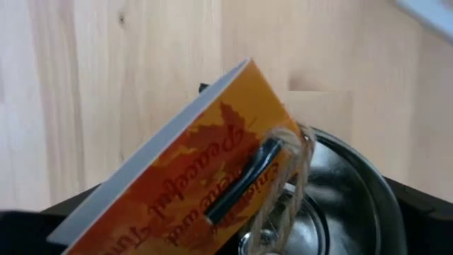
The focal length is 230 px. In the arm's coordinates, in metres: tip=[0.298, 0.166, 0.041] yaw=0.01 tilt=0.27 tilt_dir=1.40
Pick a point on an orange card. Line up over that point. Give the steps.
Orange card: pixel (205, 176)
Going straight down, the gripper lands at: (247, 165)
Offset right in the picture ~ -0.018 m
Offset up in the picture ~ 0.011 m (as if seen from straight overhead; perspective puts the point's pixel below the landing spot)
Picture right, in the arm's axes = (cos(yaw), sin(yaw)) = (cos(0.01), sin(0.01)) = (1.000, 0.010)
Picture up, in the arm's axes = (-sin(yaw), cos(yaw)) = (-0.010, 1.000)
Move = offset right * picture right + offset up * picture up = -0.018 * (1.000, 0.010) + 0.011 * (-0.010, 1.000) = (-0.018, 0.011) m
New position = tip + move = (0.298, 0.166) + (-0.018, 0.011) = (0.280, 0.177) m
Distance to move = sqrt((-0.018)**2 + 0.011**2) = 0.021 m
Already lined up (within 0.02 m)? 0.021 >= 0.02, so no
